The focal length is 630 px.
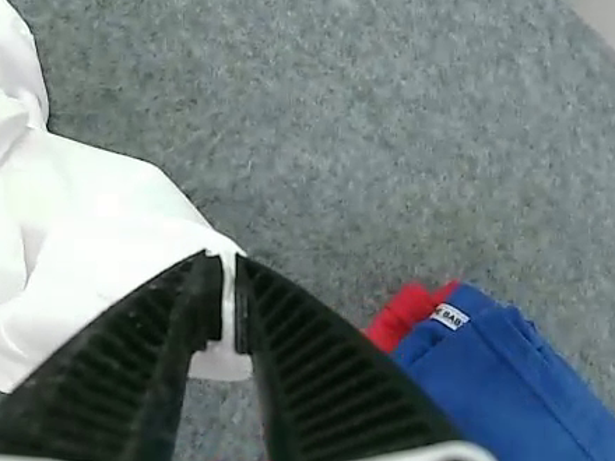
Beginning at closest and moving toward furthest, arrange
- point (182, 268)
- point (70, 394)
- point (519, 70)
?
point (70, 394) → point (182, 268) → point (519, 70)

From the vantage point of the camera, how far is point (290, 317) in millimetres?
116

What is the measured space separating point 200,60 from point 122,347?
264 millimetres

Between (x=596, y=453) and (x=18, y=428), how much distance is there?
0.350 m

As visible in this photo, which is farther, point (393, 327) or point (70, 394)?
point (393, 327)

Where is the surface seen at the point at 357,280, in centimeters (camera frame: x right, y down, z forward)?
(2.9, 2.9, 37.6)

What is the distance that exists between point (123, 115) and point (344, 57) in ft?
0.451

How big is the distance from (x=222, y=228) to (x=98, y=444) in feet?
0.859

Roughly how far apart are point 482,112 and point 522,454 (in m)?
0.206

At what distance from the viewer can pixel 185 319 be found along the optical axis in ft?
0.384

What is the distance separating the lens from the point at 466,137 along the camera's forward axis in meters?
0.412

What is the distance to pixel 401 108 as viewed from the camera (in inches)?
15.47

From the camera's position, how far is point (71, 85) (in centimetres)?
31.2

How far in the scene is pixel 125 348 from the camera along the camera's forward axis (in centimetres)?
10.2

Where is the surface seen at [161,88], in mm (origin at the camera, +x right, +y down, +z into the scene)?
(-78, -76, 331)

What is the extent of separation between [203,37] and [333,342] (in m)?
0.272

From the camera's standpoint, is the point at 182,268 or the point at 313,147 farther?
the point at 313,147

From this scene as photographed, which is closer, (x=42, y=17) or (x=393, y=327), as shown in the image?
(x=42, y=17)

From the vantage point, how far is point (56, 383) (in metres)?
0.093

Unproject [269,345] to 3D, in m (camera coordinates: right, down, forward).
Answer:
(-0.007, 0.019, 0.109)

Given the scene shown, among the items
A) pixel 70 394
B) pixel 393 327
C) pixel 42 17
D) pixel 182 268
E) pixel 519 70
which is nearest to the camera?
pixel 70 394

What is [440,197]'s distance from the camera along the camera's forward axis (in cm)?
40.3

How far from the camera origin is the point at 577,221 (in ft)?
1.476
